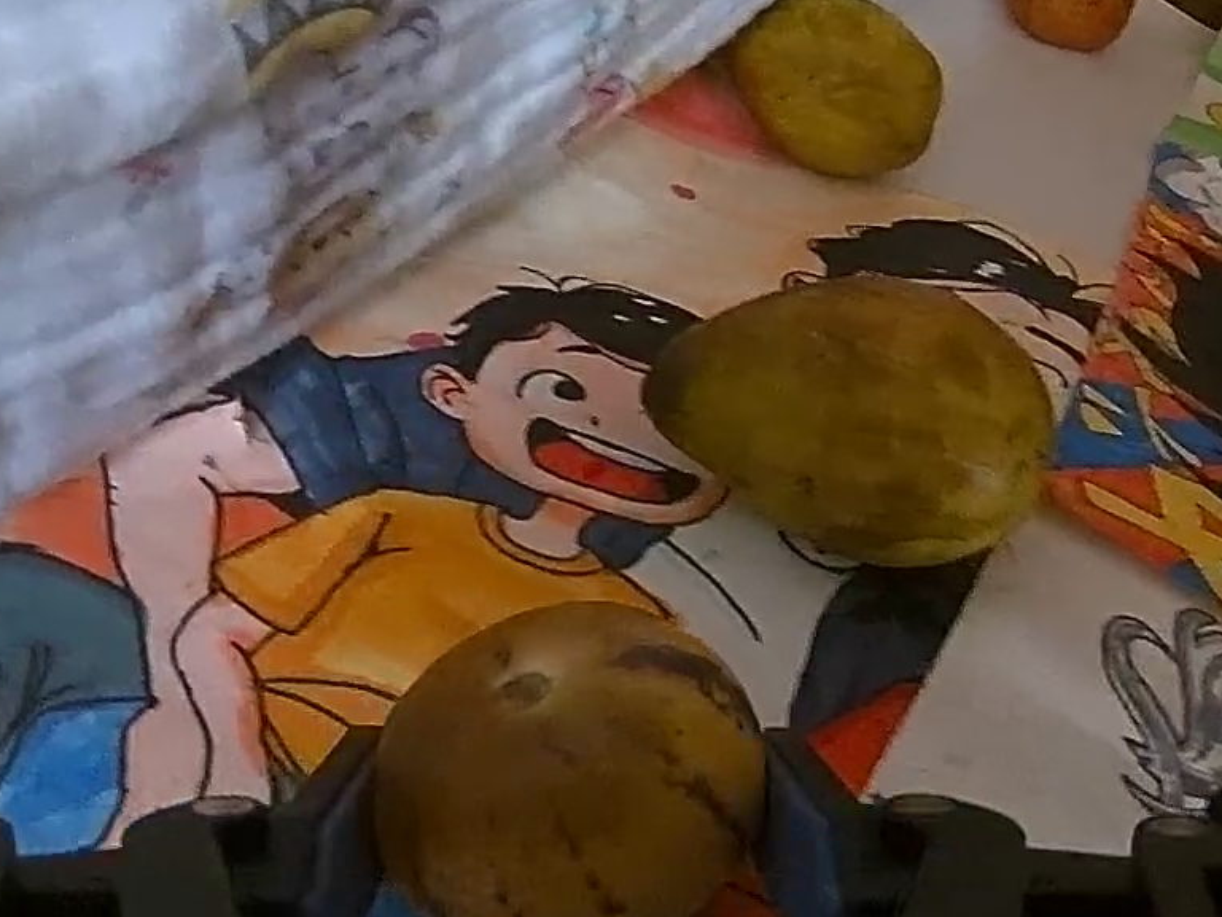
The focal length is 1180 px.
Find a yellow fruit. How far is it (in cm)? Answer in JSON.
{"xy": [575, 768], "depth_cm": 12.5}
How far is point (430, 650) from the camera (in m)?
0.192
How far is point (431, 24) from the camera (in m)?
0.188
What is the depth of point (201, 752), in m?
0.169
